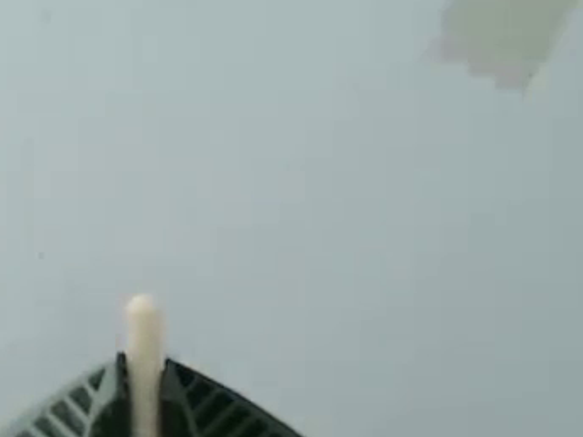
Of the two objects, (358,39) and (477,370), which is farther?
(477,370)

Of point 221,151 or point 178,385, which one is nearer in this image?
point 178,385

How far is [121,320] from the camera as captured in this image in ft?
1.156

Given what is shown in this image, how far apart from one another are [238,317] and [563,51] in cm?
19.0

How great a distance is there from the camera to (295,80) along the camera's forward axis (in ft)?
1.086

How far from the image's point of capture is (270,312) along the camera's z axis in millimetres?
374

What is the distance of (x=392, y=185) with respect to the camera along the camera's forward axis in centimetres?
36.5

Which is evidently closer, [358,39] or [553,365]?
[358,39]

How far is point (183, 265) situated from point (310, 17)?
122 mm

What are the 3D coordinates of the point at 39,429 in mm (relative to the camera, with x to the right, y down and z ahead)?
(-35, 29, 101)

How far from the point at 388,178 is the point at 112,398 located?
26.7 cm

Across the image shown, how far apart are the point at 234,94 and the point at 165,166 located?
1.69 inches

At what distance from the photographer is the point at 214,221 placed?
346 mm

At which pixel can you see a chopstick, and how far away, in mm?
[143,407], 121 mm

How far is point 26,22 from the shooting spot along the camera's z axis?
0.947ft

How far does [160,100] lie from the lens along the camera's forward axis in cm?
31.6

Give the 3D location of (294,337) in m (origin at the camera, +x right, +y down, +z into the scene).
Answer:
(0.001, 0.060, 0.384)

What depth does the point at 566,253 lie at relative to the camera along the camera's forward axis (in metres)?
0.409
